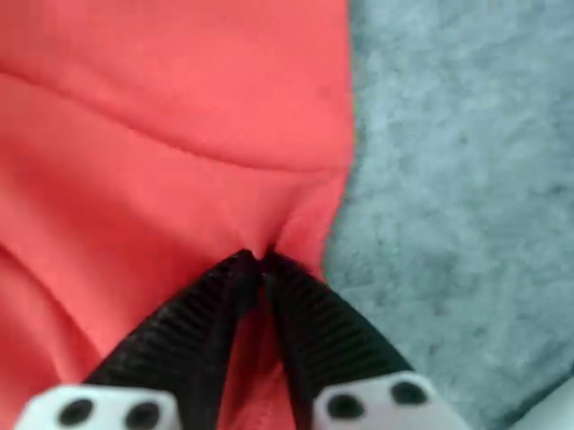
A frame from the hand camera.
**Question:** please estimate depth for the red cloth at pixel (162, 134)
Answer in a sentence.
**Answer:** Measured from the camera, the red cloth at pixel (162, 134) is 10.0 cm away.

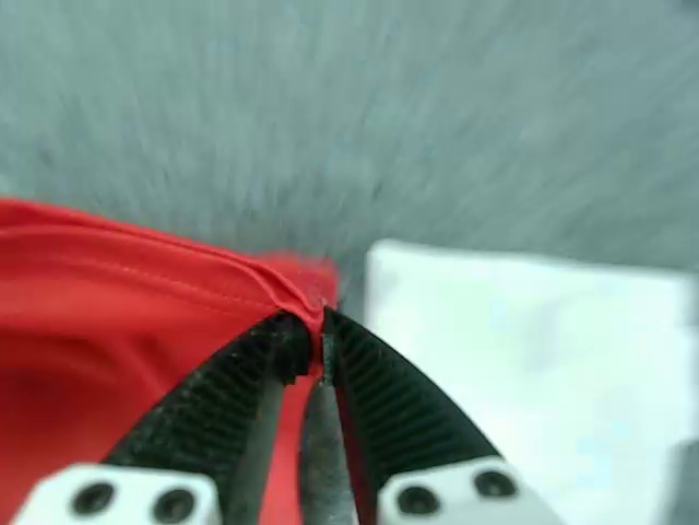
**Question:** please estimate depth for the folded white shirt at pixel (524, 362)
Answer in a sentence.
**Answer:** Measured from the camera, the folded white shirt at pixel (524, 362) is 22.1 cm away.

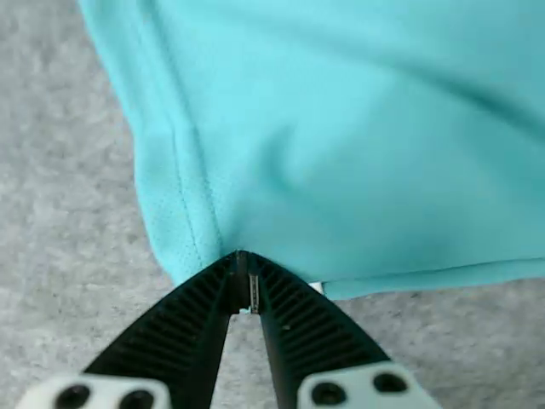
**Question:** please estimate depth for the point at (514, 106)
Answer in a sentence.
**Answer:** Measured from the camera, the point at (514, 106) is 11.9 cm away.

